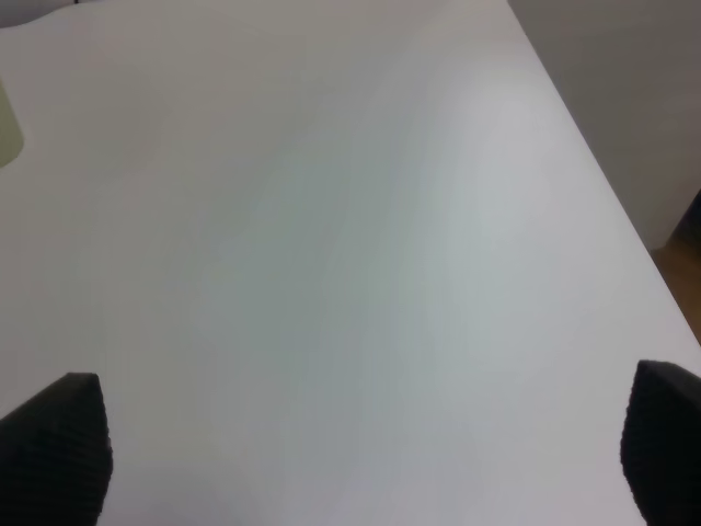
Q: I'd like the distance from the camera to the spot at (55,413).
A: 3.9 inches.
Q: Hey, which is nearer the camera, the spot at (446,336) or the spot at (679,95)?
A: The spot at (446,336).
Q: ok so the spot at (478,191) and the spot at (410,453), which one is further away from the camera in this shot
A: The spot at (478,191).
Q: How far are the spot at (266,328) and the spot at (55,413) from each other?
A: 11.2 inches.
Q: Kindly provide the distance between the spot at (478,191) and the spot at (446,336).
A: 4.8 inches.
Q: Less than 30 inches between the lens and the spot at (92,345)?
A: Yep.
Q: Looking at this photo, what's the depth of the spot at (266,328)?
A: 15.1 inches.
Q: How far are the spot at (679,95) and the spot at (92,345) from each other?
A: 32.5 inches.
